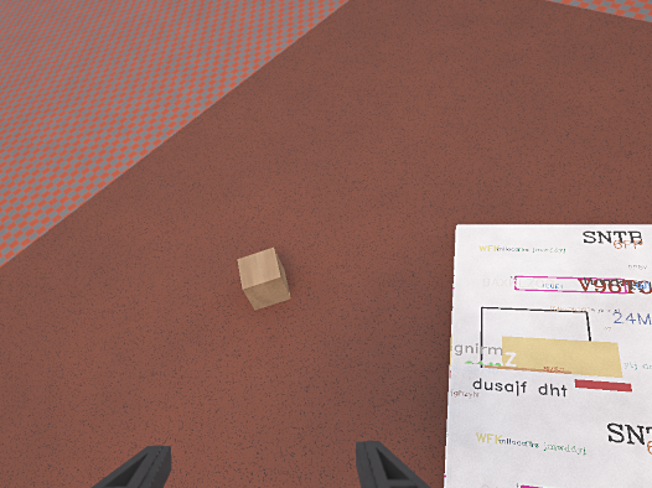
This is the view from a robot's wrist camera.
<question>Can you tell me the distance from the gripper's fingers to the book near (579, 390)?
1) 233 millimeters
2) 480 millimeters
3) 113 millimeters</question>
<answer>1) 233 millimeters</answer>
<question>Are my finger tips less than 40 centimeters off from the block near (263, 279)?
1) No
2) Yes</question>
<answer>2) Yes</answer>
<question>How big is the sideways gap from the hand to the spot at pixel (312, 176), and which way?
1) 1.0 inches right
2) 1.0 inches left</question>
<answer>1) 1.0 inches right</answer>
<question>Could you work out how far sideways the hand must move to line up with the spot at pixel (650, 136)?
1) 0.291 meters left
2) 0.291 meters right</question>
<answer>2) 0.291 meters right</answer>
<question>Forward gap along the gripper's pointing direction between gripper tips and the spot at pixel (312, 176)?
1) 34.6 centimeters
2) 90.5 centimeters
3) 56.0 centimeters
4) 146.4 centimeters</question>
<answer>1) 34.6 centimeters</answer>
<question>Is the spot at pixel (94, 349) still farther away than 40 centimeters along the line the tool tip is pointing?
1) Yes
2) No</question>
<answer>2) No</answer>
